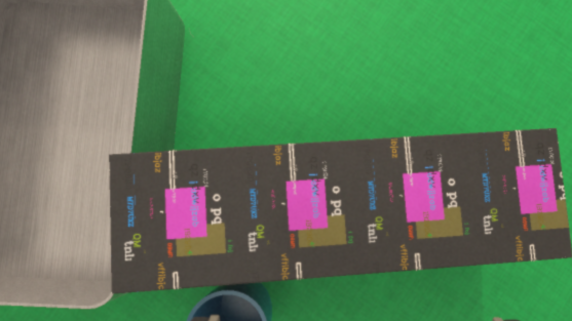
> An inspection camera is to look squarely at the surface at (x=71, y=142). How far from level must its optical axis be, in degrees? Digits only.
90
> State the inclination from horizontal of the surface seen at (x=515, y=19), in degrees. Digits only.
0
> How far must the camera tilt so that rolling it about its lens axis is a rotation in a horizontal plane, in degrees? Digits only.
9
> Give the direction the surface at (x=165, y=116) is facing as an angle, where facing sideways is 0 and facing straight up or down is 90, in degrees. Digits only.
0
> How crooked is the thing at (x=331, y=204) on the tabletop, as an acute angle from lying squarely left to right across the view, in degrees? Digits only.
3
